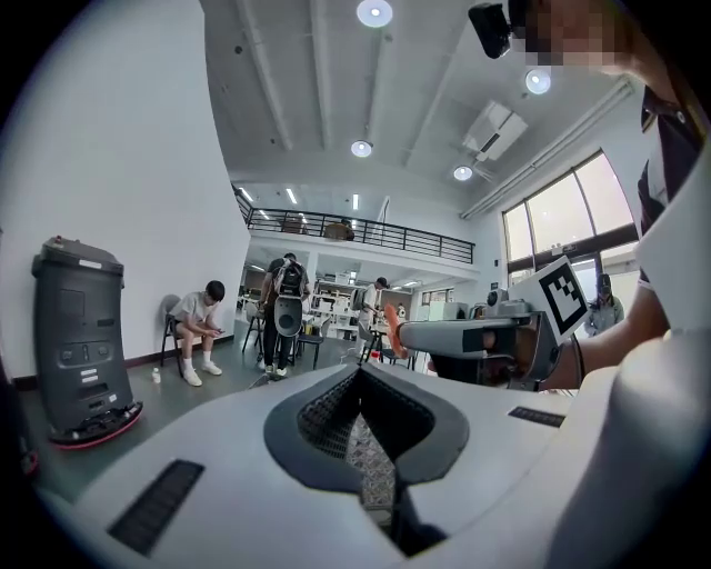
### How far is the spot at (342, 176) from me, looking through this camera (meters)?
4.982 m

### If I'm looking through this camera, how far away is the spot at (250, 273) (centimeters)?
756.3 cm

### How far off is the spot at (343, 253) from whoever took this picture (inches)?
180.5 in

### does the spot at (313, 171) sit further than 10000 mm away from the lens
no

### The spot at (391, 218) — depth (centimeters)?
543.2 cm

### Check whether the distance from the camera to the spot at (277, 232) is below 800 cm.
yes

